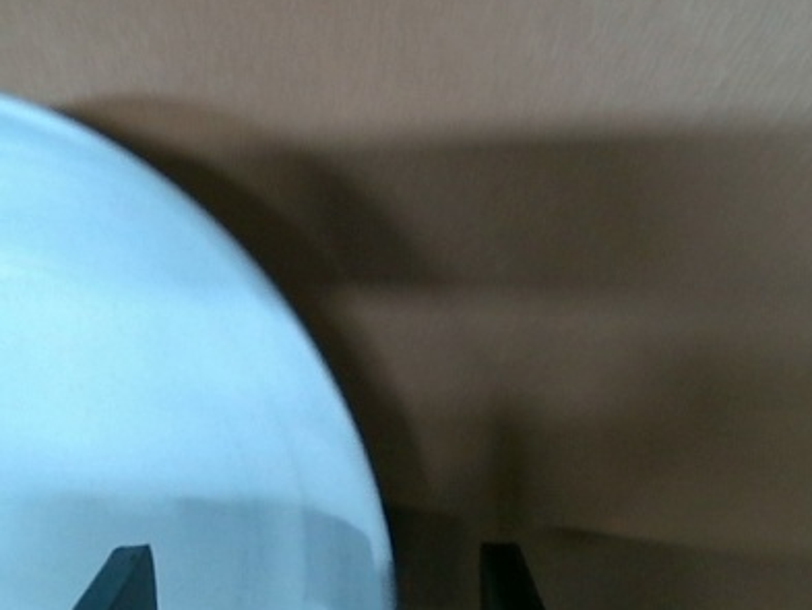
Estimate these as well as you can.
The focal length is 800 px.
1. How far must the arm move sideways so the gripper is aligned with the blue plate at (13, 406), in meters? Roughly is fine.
left: 0.08
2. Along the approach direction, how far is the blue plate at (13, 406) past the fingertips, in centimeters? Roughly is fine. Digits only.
4
